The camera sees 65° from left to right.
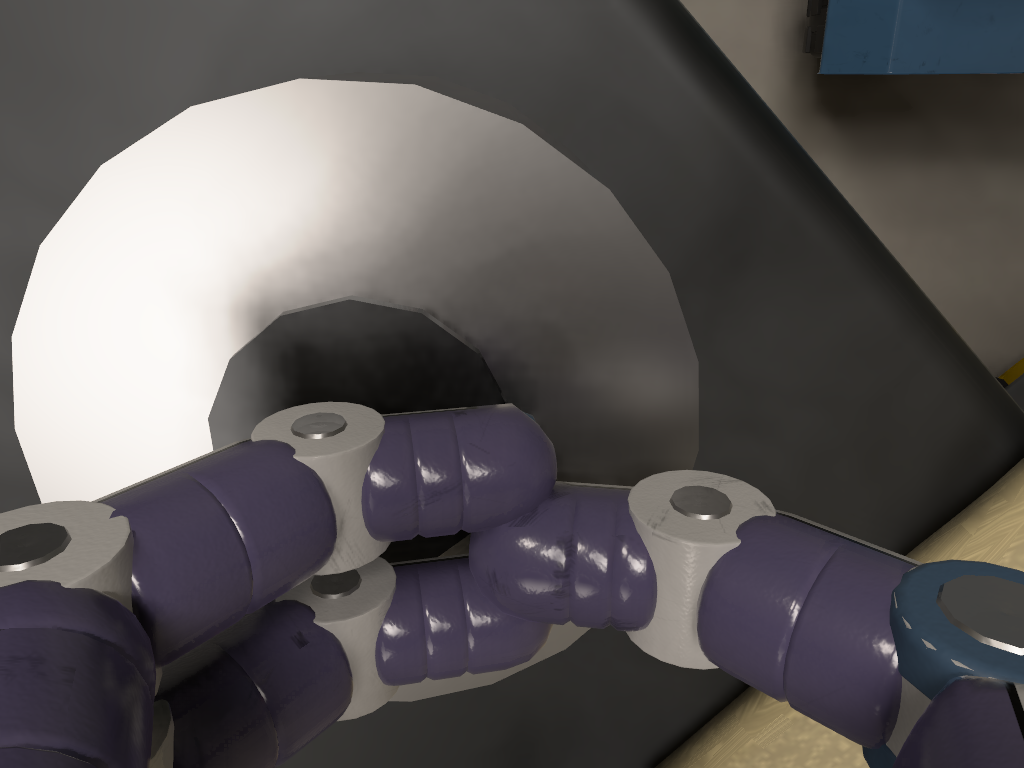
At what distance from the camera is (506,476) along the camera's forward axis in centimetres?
9.7

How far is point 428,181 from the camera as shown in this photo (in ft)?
0.343

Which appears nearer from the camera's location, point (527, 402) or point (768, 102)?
point (527, 402)

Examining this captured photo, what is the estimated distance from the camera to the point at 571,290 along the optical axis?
0.363ft

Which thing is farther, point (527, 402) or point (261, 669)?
point (527, 402)

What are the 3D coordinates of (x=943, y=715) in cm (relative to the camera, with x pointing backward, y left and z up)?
(-6.9, -3.7, -2.9)

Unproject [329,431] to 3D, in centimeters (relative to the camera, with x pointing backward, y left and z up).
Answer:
(-9.6, 2.2, -0.6)

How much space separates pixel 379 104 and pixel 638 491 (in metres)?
0.059

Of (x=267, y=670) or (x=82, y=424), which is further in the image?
(x=82, y=424)

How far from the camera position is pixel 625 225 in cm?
10.8

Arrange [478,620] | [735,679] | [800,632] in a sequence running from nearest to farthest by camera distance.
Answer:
[800,632] → [478,620] → [735,679]

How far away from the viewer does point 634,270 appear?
11.0cm

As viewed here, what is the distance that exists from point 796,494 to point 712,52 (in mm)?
98

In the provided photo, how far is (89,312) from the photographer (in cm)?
10.9

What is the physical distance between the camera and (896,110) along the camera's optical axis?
0.944m

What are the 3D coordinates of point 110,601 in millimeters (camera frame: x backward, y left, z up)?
(-70, 35, -19)

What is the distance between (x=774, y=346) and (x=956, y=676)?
0.105 meters

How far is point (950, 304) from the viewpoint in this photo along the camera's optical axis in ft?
3.405

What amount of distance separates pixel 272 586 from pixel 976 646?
0.230ft

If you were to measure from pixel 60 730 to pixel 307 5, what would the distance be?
127mm

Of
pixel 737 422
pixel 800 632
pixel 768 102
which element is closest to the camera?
pixel 800 632

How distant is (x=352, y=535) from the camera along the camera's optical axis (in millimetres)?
96
